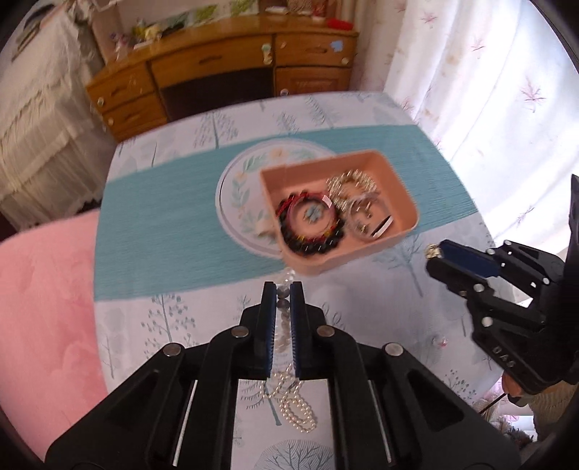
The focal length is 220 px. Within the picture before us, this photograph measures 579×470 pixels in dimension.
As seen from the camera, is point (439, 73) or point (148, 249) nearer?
point (148, 249)

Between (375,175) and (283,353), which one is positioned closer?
(283,353)

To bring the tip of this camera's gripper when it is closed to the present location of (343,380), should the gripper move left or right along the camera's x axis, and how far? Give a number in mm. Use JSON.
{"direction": "right", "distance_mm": 18}

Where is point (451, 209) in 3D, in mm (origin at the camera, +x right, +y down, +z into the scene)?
(280, -29, 296)

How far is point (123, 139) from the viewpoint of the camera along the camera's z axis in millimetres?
838

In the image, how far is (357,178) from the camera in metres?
0.30

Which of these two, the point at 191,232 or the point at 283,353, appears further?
the point at 191,232

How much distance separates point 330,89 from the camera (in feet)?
2.81

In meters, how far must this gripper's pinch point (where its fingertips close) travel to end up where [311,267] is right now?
0.10

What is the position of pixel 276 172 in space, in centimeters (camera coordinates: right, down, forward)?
(-1.0, -6.9, 27.6)

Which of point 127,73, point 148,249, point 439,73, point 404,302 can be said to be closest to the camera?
point 404,302

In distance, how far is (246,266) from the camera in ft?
0.86

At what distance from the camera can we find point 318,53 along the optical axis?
0.68m

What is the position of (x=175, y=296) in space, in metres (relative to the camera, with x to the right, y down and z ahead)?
(-0.134, 0.086, 0.243)

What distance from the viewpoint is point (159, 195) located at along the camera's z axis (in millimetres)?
312

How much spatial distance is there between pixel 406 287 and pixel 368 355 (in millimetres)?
219

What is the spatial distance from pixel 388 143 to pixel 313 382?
0.40 metres

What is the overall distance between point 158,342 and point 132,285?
0.09 m

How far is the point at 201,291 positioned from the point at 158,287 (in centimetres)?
6.3

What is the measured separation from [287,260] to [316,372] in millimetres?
174

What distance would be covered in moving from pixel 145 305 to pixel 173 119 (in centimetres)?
92.0

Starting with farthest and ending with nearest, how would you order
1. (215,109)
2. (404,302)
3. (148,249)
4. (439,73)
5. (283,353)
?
(215,109)
(439,73)
(148,249)
(404,302)
(283,353)

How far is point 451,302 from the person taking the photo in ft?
0.76

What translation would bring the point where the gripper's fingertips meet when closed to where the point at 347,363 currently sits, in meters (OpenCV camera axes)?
(0.021, 0.010, -0.069)

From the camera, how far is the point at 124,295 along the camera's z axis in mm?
240

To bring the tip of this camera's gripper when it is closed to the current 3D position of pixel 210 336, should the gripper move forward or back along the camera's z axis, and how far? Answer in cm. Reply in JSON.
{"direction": "forward", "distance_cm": 9.2}

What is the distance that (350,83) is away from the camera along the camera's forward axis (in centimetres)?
82.8
